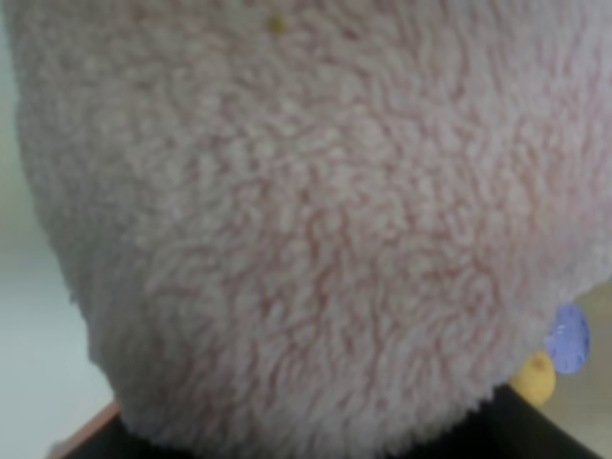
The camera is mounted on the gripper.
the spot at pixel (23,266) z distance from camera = 0.303 meters
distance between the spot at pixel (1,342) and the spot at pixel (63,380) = 0.036 meters
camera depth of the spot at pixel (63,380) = 0.306 meters
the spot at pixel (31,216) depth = 0.306 meters
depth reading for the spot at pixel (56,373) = 0.305 meters
